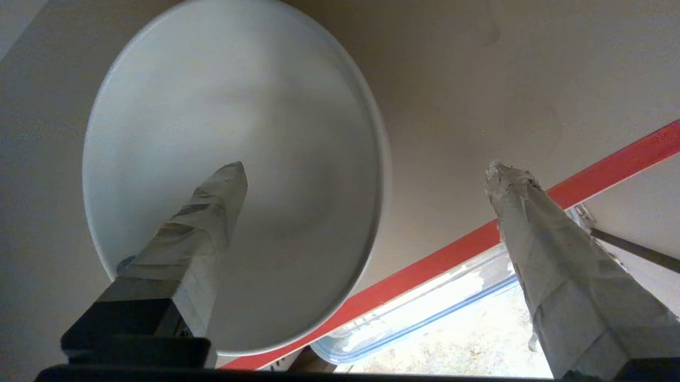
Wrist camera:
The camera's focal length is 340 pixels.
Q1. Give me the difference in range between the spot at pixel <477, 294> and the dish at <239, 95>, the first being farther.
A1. approx. 19.2 centimeters

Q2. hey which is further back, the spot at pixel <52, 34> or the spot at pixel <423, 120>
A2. the spot at pixel <52, 34>

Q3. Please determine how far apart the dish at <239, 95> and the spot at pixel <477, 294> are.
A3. approx. 29.3 centimeters

